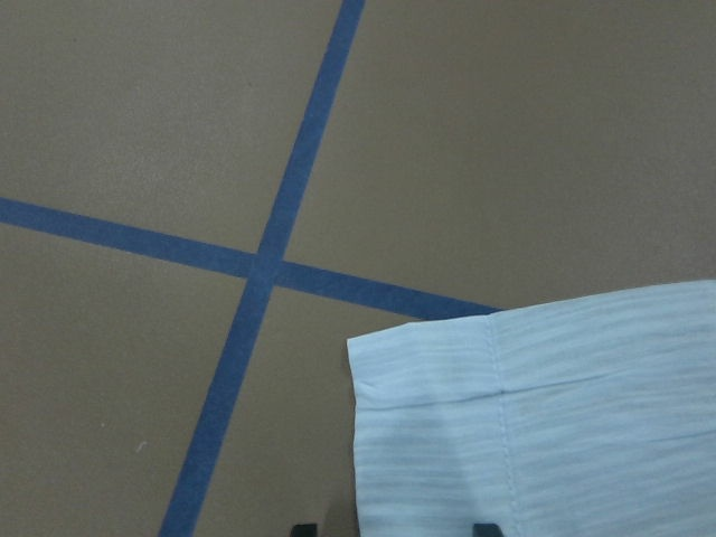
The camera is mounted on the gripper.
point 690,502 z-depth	15.6 centimeters.
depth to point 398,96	21.7 centimeters.
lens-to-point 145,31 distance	23.4 centimeters.
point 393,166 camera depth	20.4 centimeters.
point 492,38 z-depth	22.6 centimeters.
